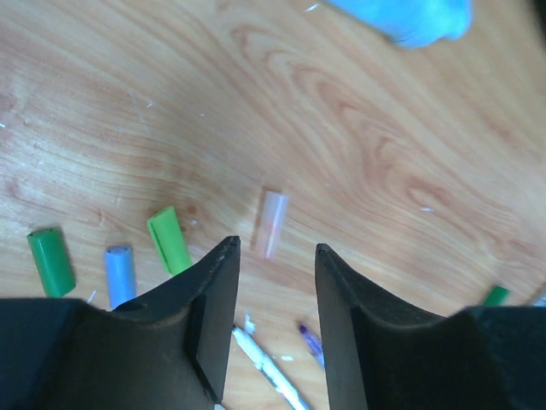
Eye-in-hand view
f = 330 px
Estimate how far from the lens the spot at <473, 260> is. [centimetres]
Approximately 29.7 cm.
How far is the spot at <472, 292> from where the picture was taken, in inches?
12.1 in or so.
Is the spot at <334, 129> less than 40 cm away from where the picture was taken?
yes
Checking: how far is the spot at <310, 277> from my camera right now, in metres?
Depth: 0.223 m.
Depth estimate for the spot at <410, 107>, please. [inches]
Depth: 9.0 in.
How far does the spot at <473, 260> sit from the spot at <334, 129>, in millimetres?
My estimate is 193 mm.
